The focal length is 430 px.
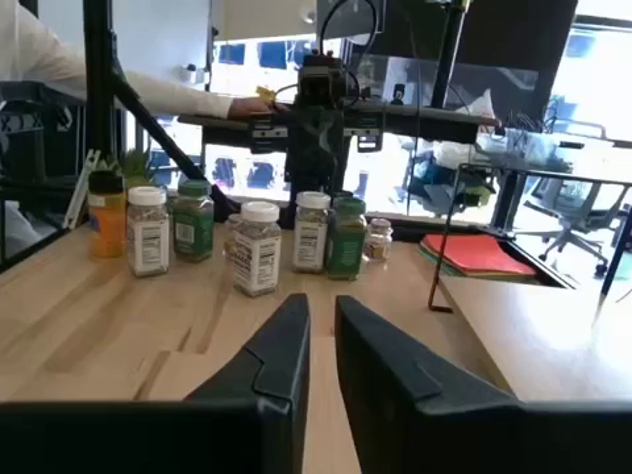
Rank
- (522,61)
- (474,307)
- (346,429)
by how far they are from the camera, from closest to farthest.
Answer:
(346,429) < (474,307) < (522,61)

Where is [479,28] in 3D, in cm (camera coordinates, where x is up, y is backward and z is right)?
(152.6, -321.5, 118.9)

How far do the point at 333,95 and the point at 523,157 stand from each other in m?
2.164

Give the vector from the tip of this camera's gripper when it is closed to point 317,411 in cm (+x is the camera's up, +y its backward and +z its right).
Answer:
(-12.1, -23.3, -0.1)

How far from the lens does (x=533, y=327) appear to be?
43.1 centimetres

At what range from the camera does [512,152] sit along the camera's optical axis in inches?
97.96

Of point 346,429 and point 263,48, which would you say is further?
point 263,48

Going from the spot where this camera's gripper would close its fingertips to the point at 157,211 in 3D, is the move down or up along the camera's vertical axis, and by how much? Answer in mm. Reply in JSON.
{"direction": "up", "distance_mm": 50}

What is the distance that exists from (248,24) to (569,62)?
2.464 metres

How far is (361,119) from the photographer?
593mm

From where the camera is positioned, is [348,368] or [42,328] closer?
[348,368]

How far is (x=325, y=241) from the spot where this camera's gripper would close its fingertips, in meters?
0.485

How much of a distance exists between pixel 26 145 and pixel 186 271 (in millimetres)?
575

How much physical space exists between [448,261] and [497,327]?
25.3cm

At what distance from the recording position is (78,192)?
668 millimetres

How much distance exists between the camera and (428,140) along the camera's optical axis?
1.064 metres

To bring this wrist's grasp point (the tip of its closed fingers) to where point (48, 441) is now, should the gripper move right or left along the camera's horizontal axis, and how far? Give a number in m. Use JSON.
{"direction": "left", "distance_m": 0.024}

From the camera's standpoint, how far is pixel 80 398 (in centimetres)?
31.6

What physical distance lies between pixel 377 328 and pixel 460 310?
39.2 cm

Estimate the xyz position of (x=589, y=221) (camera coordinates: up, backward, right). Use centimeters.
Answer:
(10.9, -322.6, 196.0)

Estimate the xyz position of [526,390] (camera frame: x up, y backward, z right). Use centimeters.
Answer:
(-11.6, -33.4, 15.8)

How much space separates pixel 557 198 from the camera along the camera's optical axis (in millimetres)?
3267

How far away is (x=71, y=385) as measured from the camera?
1.076 feet

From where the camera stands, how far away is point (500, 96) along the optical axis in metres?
3.333

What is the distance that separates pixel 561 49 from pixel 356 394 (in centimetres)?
390.1

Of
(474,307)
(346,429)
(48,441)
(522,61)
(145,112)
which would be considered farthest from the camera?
(522,61)

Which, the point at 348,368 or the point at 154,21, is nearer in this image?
the point at 348,368
